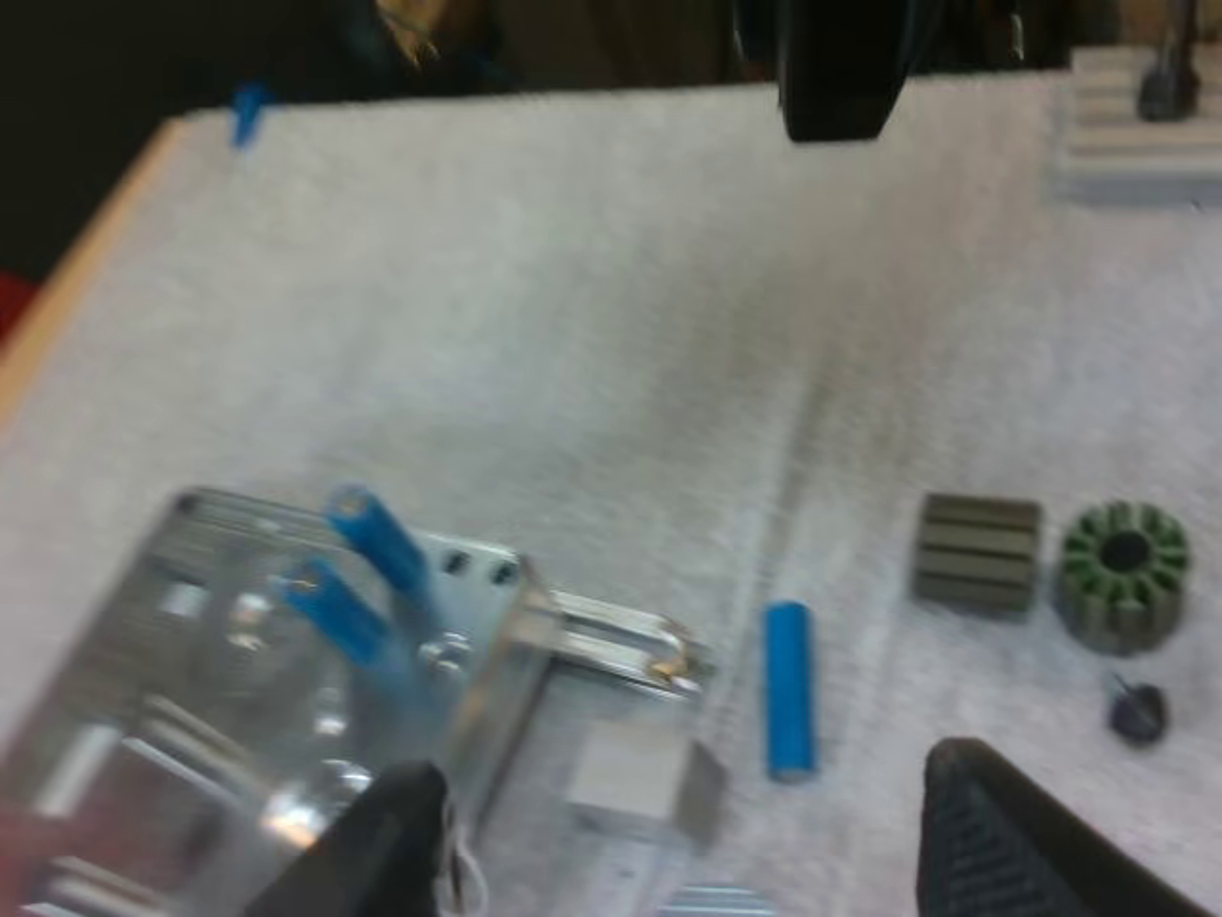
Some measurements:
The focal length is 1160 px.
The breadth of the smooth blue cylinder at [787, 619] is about 1.7 cm.
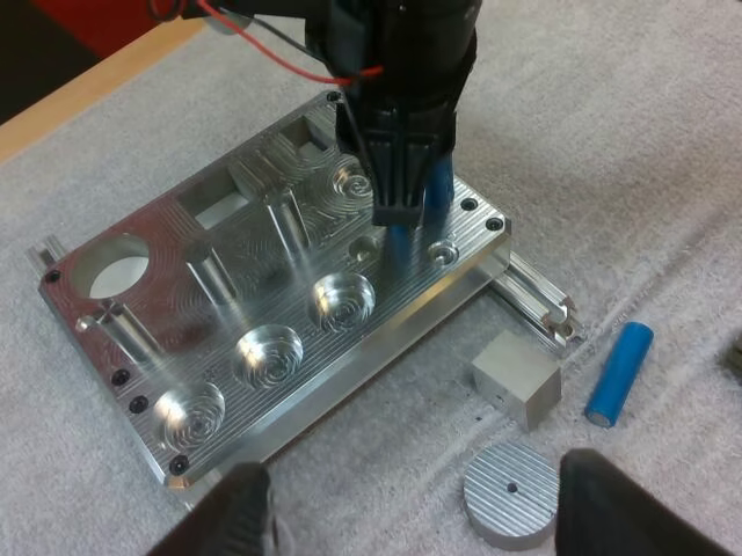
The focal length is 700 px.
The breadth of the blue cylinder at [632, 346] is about 1.8 cm.
